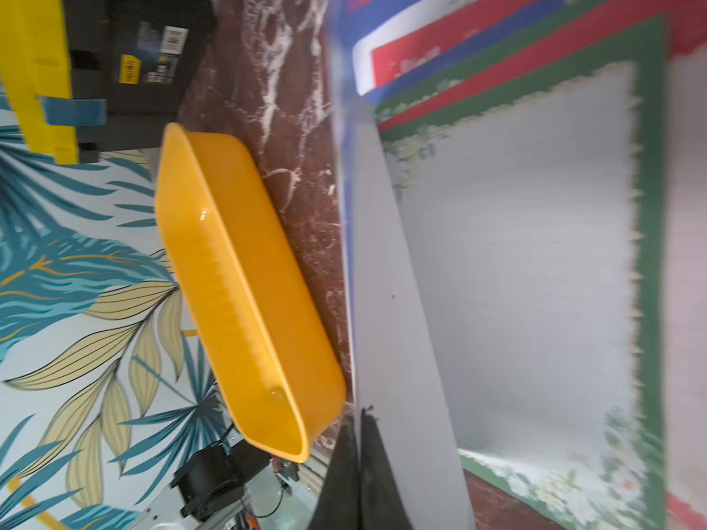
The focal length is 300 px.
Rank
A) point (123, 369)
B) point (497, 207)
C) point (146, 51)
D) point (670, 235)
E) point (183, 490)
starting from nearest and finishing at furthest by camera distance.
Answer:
point (670, 235) → point (497, 207) → point (146, 51) → point (183, 490) → point (123, 369)

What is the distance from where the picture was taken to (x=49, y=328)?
61.6 centimetres

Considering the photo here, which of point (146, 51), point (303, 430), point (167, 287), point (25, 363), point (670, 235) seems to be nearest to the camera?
point (670, 235)

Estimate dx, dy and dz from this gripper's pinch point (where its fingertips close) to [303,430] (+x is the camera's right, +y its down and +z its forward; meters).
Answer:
(-0.047, 0.092, 0.179)

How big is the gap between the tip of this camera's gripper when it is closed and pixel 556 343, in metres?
0.129

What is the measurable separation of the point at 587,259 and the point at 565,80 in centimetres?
7.6

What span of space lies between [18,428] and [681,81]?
960 millimetres

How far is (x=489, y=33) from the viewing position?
0.476 feet

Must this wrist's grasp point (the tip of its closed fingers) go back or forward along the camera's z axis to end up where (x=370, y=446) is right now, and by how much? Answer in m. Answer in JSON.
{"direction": "back", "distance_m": 0.017}

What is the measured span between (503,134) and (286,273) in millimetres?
229

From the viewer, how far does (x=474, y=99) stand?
0.158m

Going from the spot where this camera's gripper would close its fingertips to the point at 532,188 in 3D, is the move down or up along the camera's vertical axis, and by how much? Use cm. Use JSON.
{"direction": "up", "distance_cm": 8.6}

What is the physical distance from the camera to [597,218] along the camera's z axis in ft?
0.442

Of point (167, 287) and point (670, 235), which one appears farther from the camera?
point (167, 287)

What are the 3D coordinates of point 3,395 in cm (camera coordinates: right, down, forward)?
(-65.9, 23.0, 56.8)

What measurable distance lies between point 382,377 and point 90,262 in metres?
0.820

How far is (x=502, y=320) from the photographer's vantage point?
181 millimetres

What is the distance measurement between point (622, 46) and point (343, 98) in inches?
6.25

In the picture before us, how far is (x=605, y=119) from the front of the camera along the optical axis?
123 millimetres

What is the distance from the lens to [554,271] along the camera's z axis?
0.153 metres

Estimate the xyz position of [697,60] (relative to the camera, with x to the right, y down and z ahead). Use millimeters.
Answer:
(120, -67, 102)

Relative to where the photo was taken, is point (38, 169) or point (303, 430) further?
point (38, 169)

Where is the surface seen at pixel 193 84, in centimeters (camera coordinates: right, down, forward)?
(-21.7, -22.8, 40.2)

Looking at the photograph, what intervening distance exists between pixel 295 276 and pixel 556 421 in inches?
9.61

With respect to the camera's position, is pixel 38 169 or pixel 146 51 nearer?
pixel 146 51

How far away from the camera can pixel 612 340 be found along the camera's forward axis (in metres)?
0.143

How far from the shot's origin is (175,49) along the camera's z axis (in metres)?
0.332
